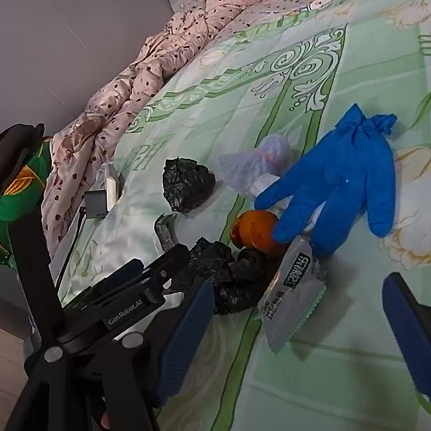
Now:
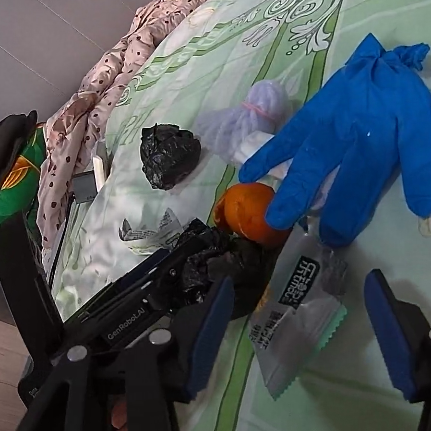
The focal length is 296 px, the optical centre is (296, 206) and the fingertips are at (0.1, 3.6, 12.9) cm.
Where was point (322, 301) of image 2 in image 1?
[311, 283]
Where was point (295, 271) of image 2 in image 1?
[295, 263]
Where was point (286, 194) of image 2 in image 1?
[287, 219]
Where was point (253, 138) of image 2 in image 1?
[263, 178]
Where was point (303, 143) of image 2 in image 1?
[301, 184]
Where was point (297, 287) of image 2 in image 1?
[296, 273]
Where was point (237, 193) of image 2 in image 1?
[251, 216]
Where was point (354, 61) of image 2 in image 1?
[342, 126]
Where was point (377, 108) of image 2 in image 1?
[353, 162]
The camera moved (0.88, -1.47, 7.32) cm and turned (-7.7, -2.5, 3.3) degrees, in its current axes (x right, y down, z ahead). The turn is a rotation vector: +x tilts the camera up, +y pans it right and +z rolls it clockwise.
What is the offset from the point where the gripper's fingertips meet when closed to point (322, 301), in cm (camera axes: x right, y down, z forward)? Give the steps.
Same point in image 1: (311, 283)
Lens distortion: small
With the camera's turn undone = (311, 283) rotated by (7.7, 2.5, -3.3) degrees = (327, 241)
Parallax in y = 241 - 301 = -60 px
Pixels from centre = 241 - 206 = 35 px
Depth = (focal length × move down - pixels from centre × move ahead) / parallax = (296 × (-1.47) - 35 × 7.32) / (-60) = (-435.12 - 256.2) / (-60) = -691.32 / (-60) = 11.5 cm
Right of the camera ≈ 1.0 cm
Down from the camera ≈ 3.9 cm
From the fingertips = (right, down, depth) - fingertips = (1.0, 3.9, 11.5) - (0.1, 3.6, 12.9) = (0.9, 0.3, -1.4) cm
Between the fingers? yes
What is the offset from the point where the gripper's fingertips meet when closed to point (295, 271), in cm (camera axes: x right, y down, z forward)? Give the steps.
Same point in image 1: (295, 263)
Lens distortion: small
With the camera's turn undone = (295, 263) rotated by (7.7, 2.5, -3.3) degrees = (310, 222)
Parallax in y = 222 - 271 = -49 px
Pixels from centre = 222 - 206 = 16 px
Depth = (focal length × move down - pixels from centre × move ahead) / parallax = (296 × (-1.47) - 16 × 7.32) / (-49) = (-435.12 - 117.12) / (-49) = -552.24 / (-49) = 11.3 cm
Right of the camera = (x - centre x) × depth / focal length = (295 - 296) × 11.3 / 296 = 0.0 cm
Down from the camera = (y - centre y) × depth / focal length = (271 - 206) × 11.3 / 296 = 2.5 cm
From the fingertips = (right, down, depth) - fingertips = (0.0, 2.5, 11.3) - (0.1, 3.6, 12.9) = (-0.1, -1.1, -1.6) cm
Between the fingers? maybe
